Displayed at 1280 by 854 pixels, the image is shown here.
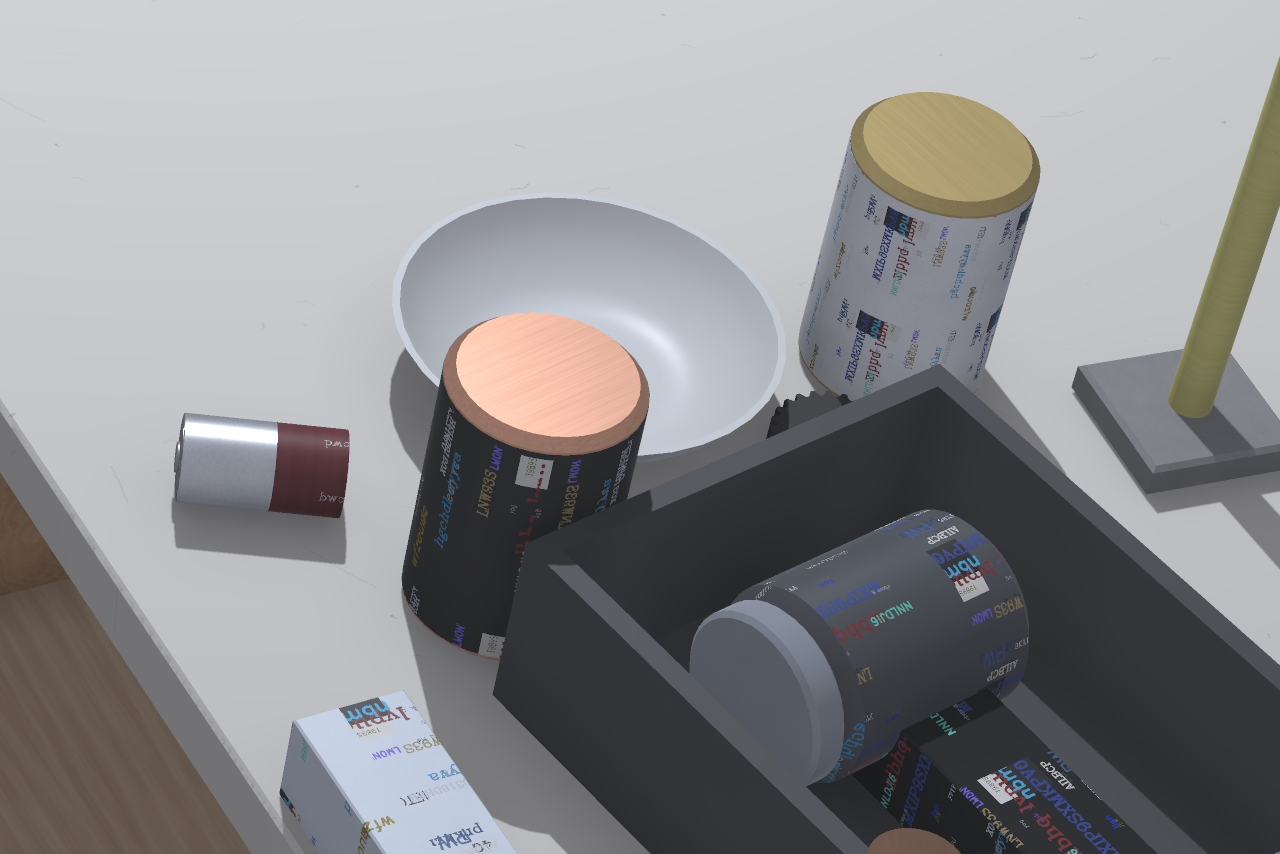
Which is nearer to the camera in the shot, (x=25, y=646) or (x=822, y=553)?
(x=822, y=553)

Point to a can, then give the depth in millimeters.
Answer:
(918, 244), 1888 millimeters

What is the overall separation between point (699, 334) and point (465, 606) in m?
0.207

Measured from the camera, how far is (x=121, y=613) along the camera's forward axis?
5.930 feet

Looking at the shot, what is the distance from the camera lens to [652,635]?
1.825m

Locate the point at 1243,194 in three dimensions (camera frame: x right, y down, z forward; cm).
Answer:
(22.8, -8.8, 188.9)

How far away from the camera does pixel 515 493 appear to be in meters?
1.750

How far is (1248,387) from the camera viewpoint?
6.490 feet

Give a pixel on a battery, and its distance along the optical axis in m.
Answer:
[261, 465], 1.823 m

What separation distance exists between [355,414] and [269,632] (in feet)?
0.417

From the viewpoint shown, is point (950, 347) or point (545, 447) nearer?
point (545, 447)

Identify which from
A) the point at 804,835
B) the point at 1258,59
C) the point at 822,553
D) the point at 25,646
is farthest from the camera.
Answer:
the point at 25,646

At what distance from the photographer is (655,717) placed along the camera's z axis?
1720 millimetres

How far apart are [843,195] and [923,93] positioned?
2.12 inches

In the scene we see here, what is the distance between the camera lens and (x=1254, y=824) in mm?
1793

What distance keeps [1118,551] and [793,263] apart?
10.27 inches

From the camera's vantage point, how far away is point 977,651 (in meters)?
1.771

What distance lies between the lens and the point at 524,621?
1.763 m

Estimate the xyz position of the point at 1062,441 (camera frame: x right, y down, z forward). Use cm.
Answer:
(16.5, 0.6, 195.7)
